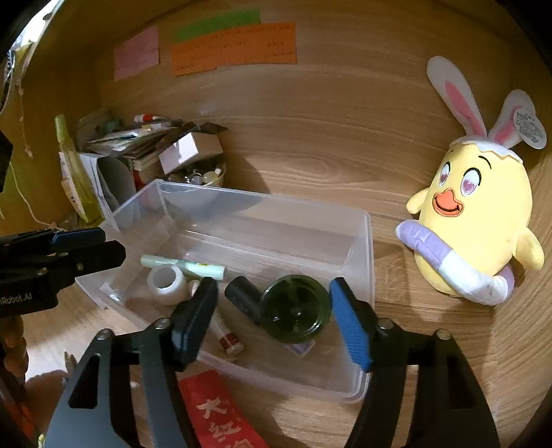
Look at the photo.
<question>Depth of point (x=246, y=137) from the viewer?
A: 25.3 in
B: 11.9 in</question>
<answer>B</answer>
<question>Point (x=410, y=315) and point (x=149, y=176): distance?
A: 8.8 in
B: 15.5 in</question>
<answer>B</answer>
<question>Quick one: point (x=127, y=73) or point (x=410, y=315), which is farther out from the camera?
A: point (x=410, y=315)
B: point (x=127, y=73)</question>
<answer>B</answer>
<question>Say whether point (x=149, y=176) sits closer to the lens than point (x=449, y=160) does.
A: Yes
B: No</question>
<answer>B</answer>
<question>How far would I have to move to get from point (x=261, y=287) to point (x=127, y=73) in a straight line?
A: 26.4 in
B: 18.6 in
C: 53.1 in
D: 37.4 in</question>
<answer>B</answer>
